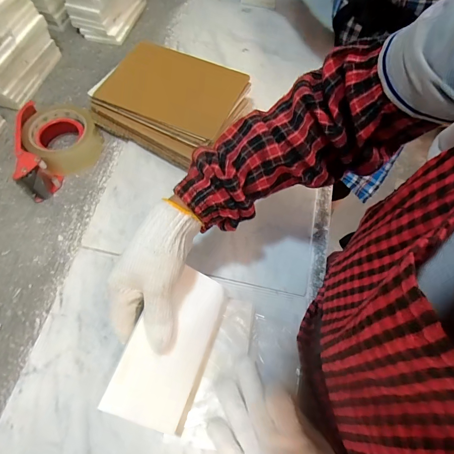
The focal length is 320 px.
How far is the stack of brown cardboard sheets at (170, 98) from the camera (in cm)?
51.4
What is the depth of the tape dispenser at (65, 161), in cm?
48.3
